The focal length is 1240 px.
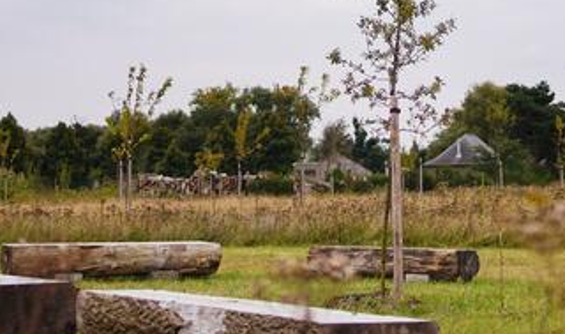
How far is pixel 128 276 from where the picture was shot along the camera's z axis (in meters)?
14.7

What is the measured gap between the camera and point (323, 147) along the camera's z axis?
254 ft

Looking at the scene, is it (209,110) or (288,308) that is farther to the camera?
(209,110)

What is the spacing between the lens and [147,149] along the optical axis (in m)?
56.8

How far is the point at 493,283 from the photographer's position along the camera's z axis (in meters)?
12.9

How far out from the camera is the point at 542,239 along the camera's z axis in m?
2.55

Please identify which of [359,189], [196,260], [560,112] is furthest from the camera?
[560,112]

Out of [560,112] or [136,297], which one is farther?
[560,112]

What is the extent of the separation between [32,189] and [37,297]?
29.8 meters

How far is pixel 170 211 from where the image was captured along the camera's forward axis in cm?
2141

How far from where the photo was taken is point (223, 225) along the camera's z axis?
2033 cm

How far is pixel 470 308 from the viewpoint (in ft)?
34.1

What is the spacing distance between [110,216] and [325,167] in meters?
50.7

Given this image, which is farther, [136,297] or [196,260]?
[196,260]

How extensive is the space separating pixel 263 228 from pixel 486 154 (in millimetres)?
41039

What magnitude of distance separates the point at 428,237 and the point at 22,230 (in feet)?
21.2

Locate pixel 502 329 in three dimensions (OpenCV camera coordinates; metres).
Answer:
(1.58, 1.17, 8.83)

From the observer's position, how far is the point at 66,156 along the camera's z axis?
4825 centimetres

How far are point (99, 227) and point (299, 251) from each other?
3.52 meters

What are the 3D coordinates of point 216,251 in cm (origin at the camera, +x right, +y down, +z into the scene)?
(-75, 98, 1453)

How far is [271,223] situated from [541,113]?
45.8 metres

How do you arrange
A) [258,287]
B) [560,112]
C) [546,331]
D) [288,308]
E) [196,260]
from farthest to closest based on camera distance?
[560,112] → [196,260] → [546,331] → [288,308] → [258,287]

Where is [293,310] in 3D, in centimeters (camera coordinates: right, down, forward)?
(6, 72, 629)
